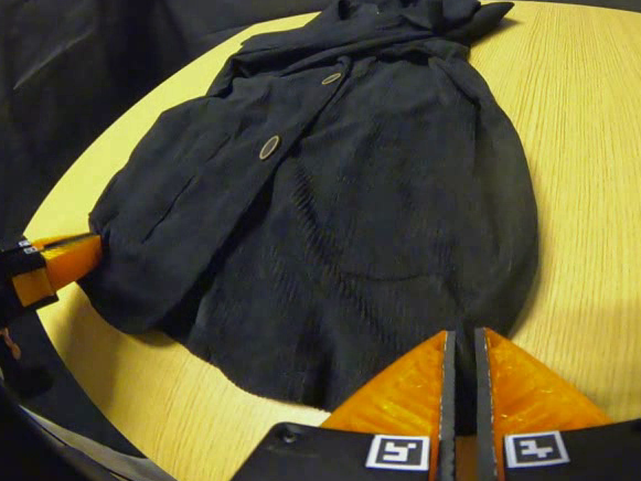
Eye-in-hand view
[request] hey which is further back, the surface at (x=444, y=225) or the surface at (x=531, y=230)
[reply] the surface at (x=444, y=225)
[request] i need the depth for the surface at (x=473, y=10)
[reply] ~13.0 inches
[request] ok so the surface at (x=214, y=13) and the surface at (x=225, y=262), which one is further away from the camera in this shot
[reply] the surface at (x=214, y=13)
[request] Say the depth of the surface at (x=196, y=275).
[reply] ~8.9 inches
[request] Compute the depth of the surface at (x=447, y=39) in camera coordinates.
[reply] ~12.7 inches
[request] The surface at (x=473, y=10) from the surface at (x=214, y=13), distance?
[reply] ~30.8 inches
